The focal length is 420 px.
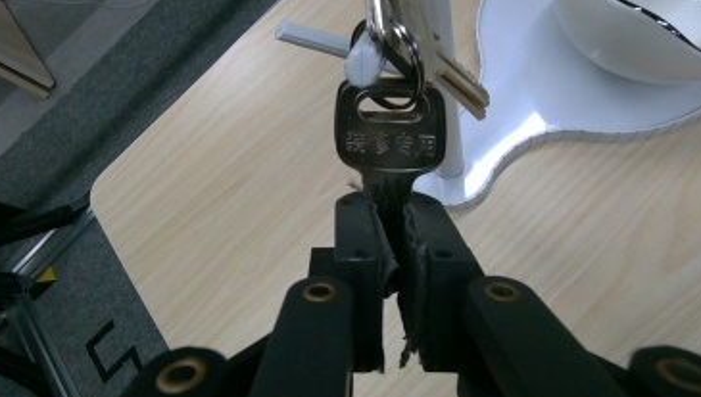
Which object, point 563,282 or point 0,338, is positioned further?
point 0,338

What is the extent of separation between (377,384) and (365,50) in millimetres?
231

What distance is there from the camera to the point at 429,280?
0.078 meters

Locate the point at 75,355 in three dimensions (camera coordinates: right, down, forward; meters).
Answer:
(-0.698, 0.401, 1.055)

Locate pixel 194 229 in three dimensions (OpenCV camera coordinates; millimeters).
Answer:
(-125, 25, 335)

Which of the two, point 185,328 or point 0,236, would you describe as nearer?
point 185,328

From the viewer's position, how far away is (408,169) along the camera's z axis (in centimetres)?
10.7

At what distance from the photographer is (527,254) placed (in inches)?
10.38

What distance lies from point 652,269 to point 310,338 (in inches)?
10.24

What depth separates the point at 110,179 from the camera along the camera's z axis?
37.4 centimetres

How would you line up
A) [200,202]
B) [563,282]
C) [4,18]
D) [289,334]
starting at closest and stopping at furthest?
[289,334], [563,282], [200,202], [4,18]

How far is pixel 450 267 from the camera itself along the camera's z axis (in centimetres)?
7.8

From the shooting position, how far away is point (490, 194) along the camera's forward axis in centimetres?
27.9

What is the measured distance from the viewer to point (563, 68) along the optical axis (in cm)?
27.0

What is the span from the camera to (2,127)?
1.476 metres

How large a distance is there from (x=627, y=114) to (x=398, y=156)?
0.223 m

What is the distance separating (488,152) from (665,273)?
123mm

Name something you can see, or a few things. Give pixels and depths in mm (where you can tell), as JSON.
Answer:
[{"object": "peg", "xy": [315, 35], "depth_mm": 153}, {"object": "ring", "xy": [396, 52]}, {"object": "key", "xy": [390, 139], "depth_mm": 104}]
